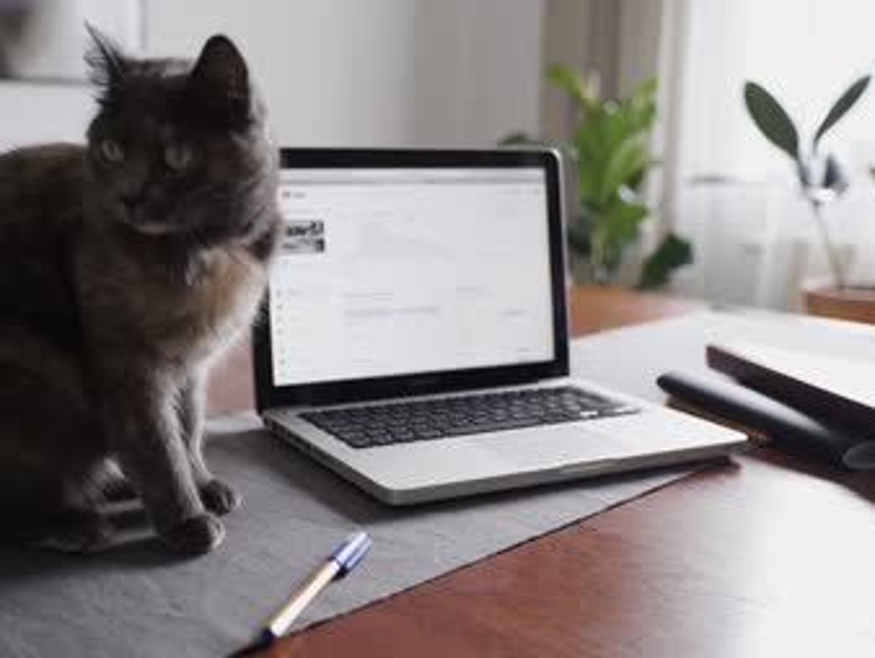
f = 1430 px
- How far is the laptop at (441, 330) away from the green potted plant at (819, 198)? Tell me briefly.
- Somewhere around 1.20 m.
- Can you tell if the blue pen is closer to the camera than the laptop at (441, 330)? (yes/no)
- yes
- Distance from the plant pot at (860, 304) to the blue pen at (319, 584)? Tell me briefly.
- Looks like 1.39 m.
- Report the depth value at the laptop keyboard. Tell me briefly.
- I'd say 1.21 m.
- the depth at the green potted plant at (819, 198)? Tell me briefly.
- The depth is 2.27 m.
- Farther one, the laptop screen or the plant pot at (860, 304)? Tell me briefly.
- It would be the plant pot.
